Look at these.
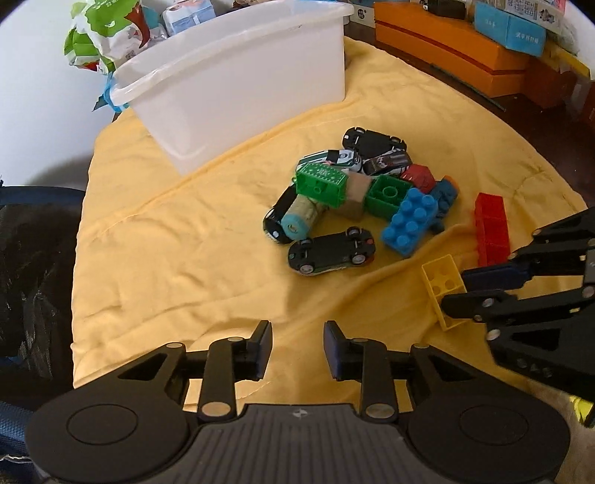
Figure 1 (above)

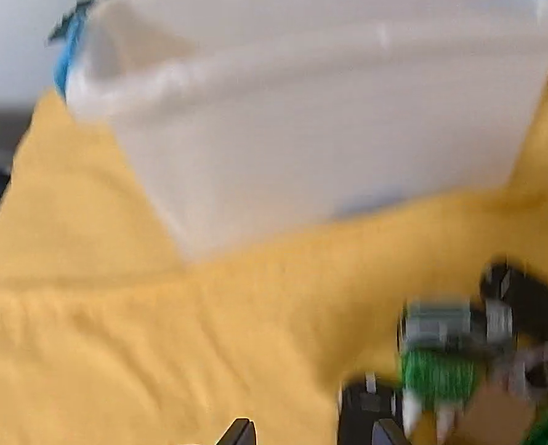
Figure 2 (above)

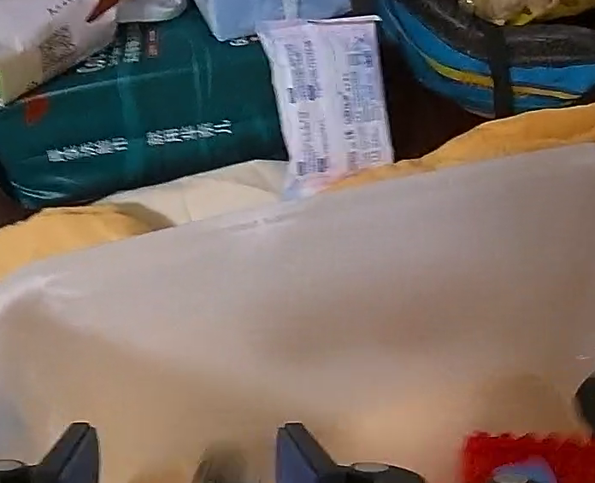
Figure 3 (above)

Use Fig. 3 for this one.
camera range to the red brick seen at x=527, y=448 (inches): 10.3
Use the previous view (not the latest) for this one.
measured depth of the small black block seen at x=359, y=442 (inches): 7.1
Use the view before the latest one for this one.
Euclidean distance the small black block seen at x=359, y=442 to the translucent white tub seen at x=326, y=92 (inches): 6.2
